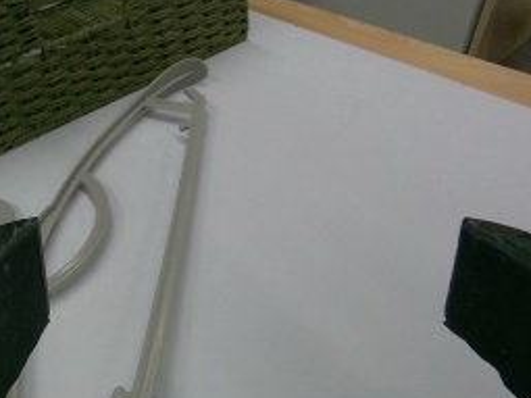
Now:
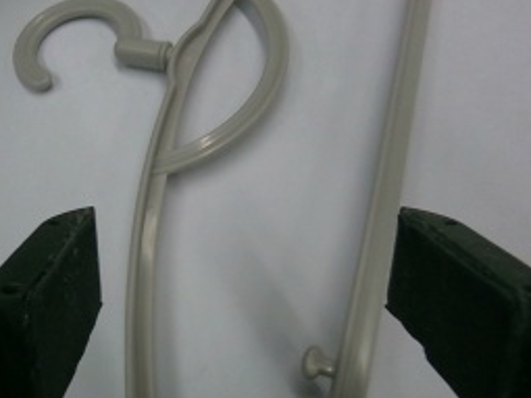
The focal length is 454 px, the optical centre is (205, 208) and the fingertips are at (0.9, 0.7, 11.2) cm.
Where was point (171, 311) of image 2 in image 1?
[34, 392]
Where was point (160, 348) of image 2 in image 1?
out of view
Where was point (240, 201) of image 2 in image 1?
[83, 310]
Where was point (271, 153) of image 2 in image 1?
[103, 276]
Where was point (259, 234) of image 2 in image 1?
[94, 330]
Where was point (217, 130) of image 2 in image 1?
[64, 268]
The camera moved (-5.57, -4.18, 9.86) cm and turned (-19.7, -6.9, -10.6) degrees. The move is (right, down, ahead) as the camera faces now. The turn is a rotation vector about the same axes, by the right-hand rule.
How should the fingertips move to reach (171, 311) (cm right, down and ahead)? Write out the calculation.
Same point in image 1: (34, 392)
Lens distortion: small
With the camera's turn undone = (34, 392) rotated by (19.7, 6.9, 10.6) degrees = (89, 198)
Disparity in y = 198 − 311 = -113 px
Pixels from centre = 198 − 208 = -10 px
Depth = (focal length × move down − pixels from centre × move ahead) / disparity = (454 × (-4.18) − (-10) × 9.86) / (-113) = (-1897.72 − (-98.6)) / (-113) = -1799.12 / (-113) = 15.9 cm
Right of the camera = (x − centre x) × depth / focal length = (171 − 205) × 15.9 / 454 = -1.2 cm
Down from the camera = (y − centre y) × depth / focal length = (311 − 208) × 15.9 / 454 = 3.6 cm
From the fingertips = (right, down, depth) − fingertips = (-1.2, 3.6, 15.9) − (0.9, 0.7, 11.2) = (-2.1, 2.9, 4.7) cm
Between the fingers? no
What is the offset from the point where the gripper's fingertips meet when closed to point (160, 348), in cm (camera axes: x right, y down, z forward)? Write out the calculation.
Same point in image 1: out of view, so can't triangulate
Estimated depth ≈ 15.8 cm
Right of the camera = (x − centre x) × depth / focal length = (160 − 205) × 15.8 / 454 = -1.6 cm
Down from the camera = (y − centre y) × depth / focal length = (348 − 208) × 15.8 / 454 = 4.9 cm
From the fingertips = (right, down, depth) − fingertips = (-1.6, 4.9, 15.8) − (0.9, 0.7, 11.2) = (-2.5, 4.2, 4.6) cm
Between the fingers? no
